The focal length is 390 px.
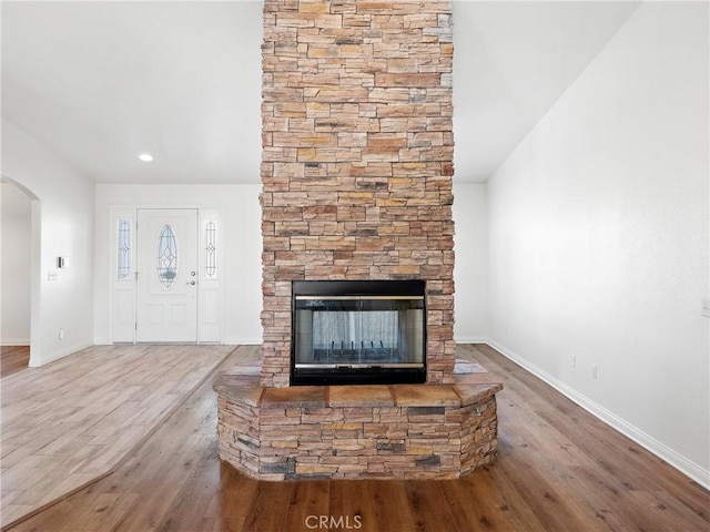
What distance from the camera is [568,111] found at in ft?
11.5

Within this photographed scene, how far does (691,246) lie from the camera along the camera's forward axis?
2215mm

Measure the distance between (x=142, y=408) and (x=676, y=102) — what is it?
4346 mm

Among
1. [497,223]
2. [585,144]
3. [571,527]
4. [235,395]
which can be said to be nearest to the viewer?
[571,527]

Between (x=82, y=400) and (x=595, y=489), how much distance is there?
3.90 metres

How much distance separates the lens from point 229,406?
2348 mm

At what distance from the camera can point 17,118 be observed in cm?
409

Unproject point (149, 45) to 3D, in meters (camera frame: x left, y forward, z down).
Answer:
(1.60, 3.05, -1.71)

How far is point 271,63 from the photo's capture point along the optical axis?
248 cm

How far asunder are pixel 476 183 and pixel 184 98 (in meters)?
4.24

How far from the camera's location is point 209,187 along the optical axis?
6.09 metres

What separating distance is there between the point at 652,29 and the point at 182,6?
3.08 m

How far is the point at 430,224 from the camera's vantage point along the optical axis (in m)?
2.47

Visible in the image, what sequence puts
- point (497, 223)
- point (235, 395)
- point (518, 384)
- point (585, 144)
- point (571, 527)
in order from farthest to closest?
point (497, 223), point (518, 384), point (585, 144), point (235, 395), point (571, 527)

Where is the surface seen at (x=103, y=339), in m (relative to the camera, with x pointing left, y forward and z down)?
(3.82, 5.96, 1.12)

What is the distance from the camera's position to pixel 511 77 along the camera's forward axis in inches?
133

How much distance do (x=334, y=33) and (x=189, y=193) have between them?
4.32m

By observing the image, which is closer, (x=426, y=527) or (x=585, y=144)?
(x=426, y=527)

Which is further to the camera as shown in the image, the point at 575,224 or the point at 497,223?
the point at 497,223

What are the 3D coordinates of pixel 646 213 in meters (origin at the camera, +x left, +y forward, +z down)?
(-1.90, 2.55, -0.34)

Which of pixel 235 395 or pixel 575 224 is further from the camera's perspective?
pixel 575 224

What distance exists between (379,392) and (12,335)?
642 centimetres

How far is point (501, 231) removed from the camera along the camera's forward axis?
5363 millimetres
